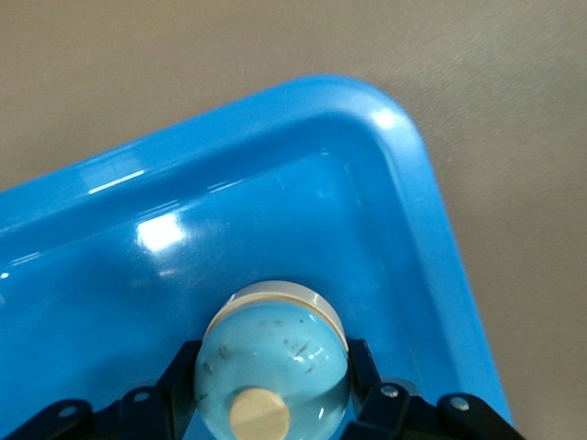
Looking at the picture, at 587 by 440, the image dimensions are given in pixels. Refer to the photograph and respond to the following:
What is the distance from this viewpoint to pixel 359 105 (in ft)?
0.386

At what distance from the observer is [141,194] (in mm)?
135

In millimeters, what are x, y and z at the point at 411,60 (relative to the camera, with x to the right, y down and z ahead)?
(49, -66, 149)

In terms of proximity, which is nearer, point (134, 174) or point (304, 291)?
point (134, 174)

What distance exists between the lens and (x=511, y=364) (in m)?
0.160

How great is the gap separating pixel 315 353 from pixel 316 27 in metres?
0.128

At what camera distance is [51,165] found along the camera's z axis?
6.38 inches

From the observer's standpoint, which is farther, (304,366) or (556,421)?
(556,421)

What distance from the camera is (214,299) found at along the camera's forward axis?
16.0cm

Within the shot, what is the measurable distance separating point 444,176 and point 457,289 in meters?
0.052

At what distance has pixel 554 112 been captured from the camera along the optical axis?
0.148 m

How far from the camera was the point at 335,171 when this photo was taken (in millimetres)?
150

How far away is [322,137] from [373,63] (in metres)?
0.044

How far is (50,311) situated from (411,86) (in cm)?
18.6

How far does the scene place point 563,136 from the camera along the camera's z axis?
0.488 ft

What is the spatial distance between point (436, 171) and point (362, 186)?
34mm

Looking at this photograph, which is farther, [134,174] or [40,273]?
[40,273]

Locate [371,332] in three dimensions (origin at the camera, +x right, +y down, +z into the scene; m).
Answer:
(0.034, 0.049, 0.157)

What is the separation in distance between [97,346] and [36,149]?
9.2 centimetres

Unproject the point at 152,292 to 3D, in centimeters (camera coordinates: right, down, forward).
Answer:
(-6.2, 3.2, 16.1)

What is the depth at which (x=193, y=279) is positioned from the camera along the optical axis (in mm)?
159
